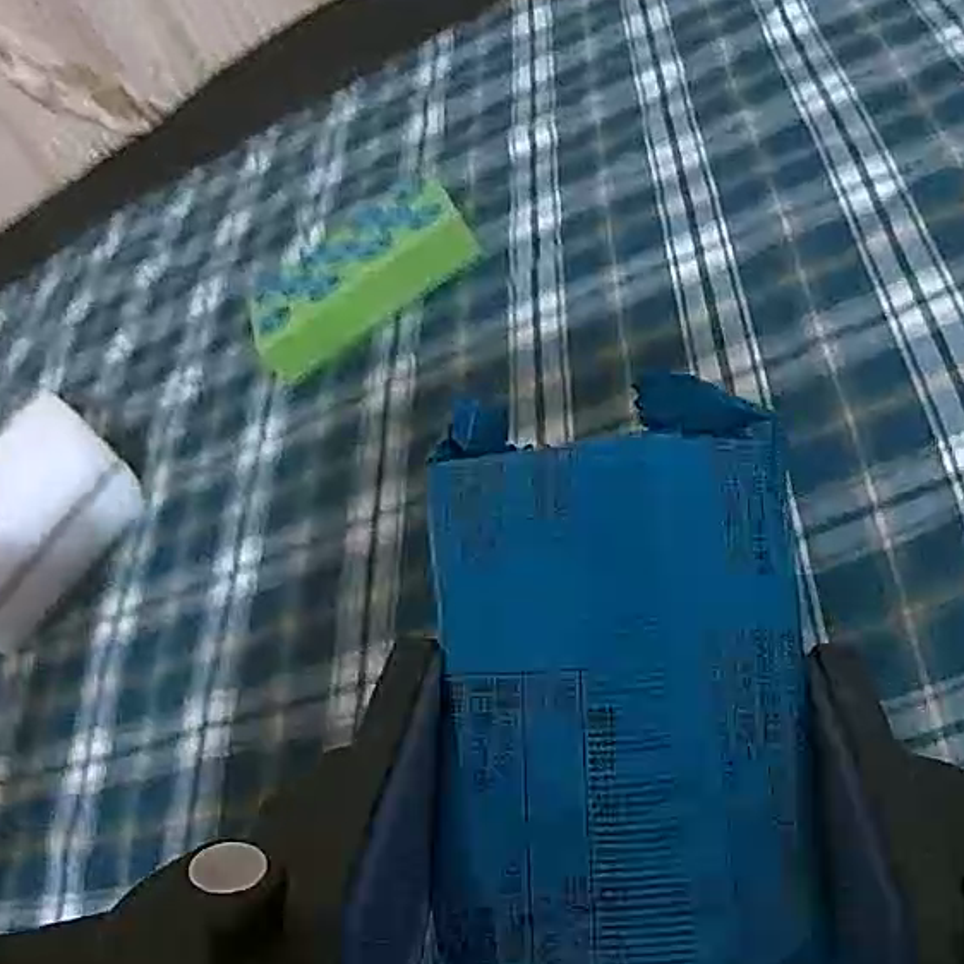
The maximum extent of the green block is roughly 0.060 m.
